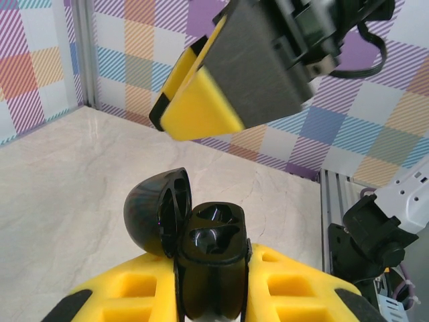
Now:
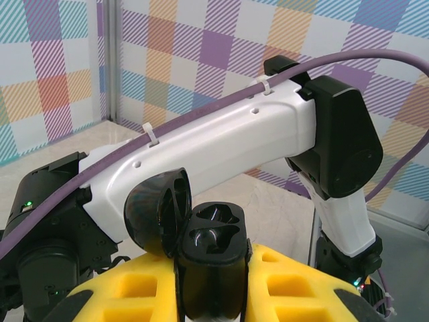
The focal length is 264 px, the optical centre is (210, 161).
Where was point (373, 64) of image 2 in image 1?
[385, 30]
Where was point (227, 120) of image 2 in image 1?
moved
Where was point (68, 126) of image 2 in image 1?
[39, 115]
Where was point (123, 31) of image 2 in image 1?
[94, 0]
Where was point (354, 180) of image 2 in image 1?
moved
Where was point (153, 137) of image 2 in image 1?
moved
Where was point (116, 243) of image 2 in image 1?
hidden
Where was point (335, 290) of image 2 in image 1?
on the gripper
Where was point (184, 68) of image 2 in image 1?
[168, 41]
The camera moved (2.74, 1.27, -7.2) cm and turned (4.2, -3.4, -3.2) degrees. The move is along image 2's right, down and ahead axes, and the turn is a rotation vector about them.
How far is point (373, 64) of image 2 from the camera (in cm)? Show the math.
Same point in image 1: (385, 30)
Lens distortion: small
With the camera's turn undone = (385, 30) rotated by (-4.2, 3.4, 3.2) degrees = (409, 59)
Shift in x = 409 - 373 = 36 px
Pixels from centre = 409 - 210 = 199 px
Depth = (focal length * move right - pixels from centre * move ahead) / shift = (264 * 2.74 - 199 * (-7.2)) / 36 = (723.36 - (-1432.8)) / 36 = 2156.16 / 36 = 59.9 cm
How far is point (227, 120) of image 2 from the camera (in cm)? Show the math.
Same point in image 1: it moved, so can't triangulate
Depth by eye ~ 19.2 cm
